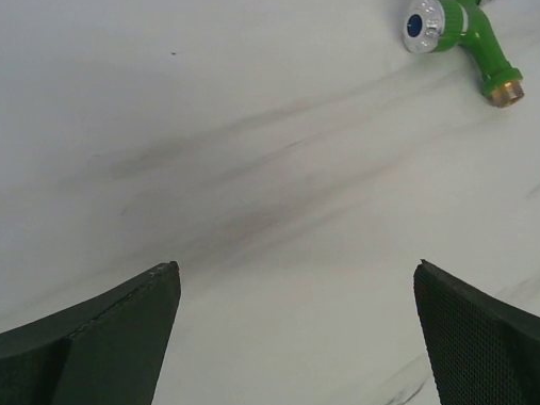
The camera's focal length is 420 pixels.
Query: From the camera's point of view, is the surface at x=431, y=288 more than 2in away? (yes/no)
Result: yes
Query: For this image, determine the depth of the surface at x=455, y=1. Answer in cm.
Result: ~29.7cm
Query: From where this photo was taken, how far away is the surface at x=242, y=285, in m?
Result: ~0.236m
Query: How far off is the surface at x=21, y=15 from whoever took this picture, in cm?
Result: ~26.1cm
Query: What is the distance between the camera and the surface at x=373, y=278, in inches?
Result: ~9.9in
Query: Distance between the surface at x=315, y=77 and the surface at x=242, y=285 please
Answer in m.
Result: ~0.150m
